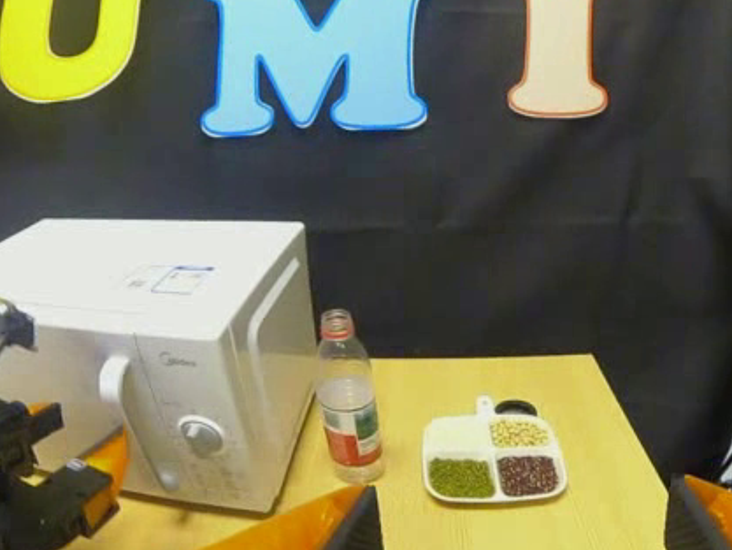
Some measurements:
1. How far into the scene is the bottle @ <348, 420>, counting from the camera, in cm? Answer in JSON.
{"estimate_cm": 54.2}
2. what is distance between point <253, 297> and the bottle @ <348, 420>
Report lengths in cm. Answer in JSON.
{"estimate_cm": 16.4}
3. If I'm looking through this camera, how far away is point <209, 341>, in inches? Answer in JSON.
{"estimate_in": 17.1}
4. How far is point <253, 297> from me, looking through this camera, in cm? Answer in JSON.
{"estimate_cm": 51.1}
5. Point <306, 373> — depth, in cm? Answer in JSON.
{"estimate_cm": 70.0}
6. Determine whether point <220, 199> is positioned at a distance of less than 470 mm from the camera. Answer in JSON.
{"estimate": false}
